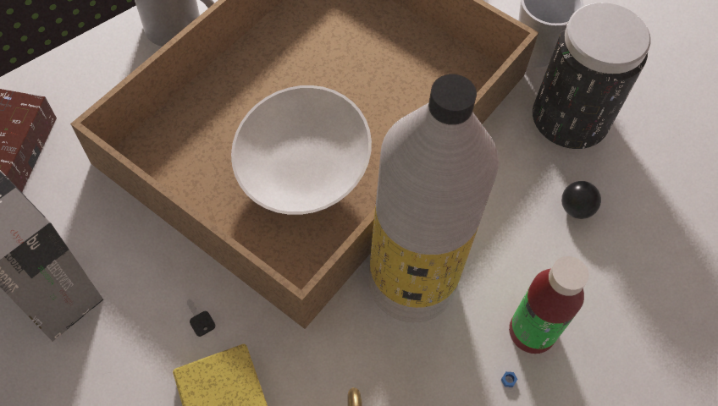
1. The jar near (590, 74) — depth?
75.3 centimetres.
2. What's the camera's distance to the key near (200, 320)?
75.0 centimetres.
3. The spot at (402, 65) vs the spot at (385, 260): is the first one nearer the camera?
No.
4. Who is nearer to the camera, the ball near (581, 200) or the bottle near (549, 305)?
The bottle.
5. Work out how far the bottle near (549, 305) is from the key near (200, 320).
32.9 centimetres.
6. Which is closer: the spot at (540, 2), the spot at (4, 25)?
The spot at (540, 2).
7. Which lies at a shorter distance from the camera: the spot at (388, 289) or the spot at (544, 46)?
The spot at (388, 289).
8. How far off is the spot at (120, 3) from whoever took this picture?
133.8 centimetres.
